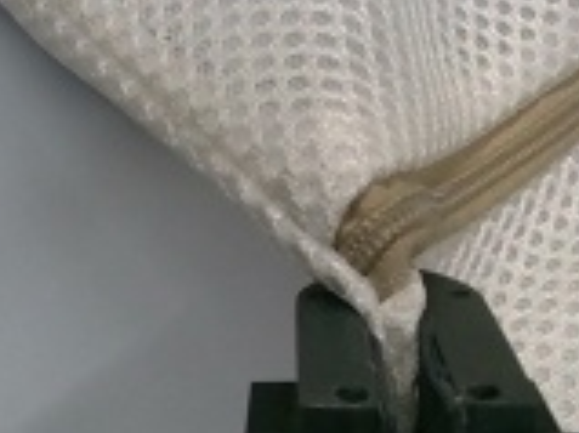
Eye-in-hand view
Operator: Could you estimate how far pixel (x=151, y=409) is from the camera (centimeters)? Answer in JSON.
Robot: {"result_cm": 12.6}
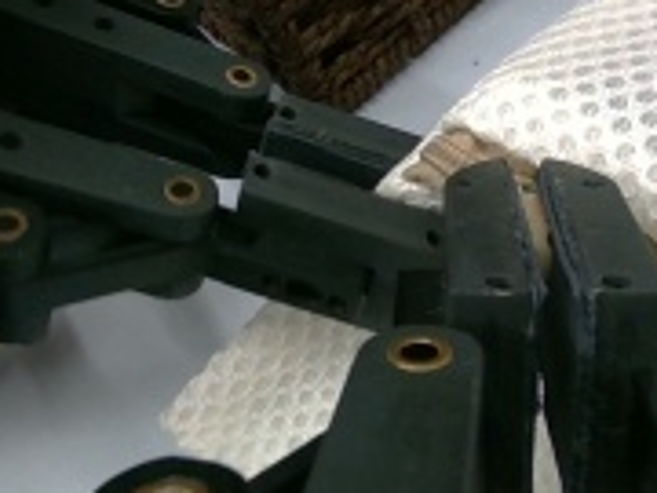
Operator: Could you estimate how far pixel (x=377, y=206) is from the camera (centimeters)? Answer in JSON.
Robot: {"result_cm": 10.8}
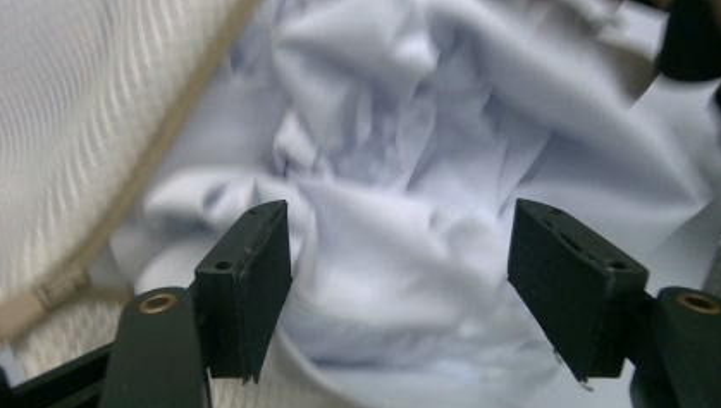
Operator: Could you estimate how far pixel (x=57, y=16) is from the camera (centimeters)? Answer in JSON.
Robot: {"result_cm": 25.1}
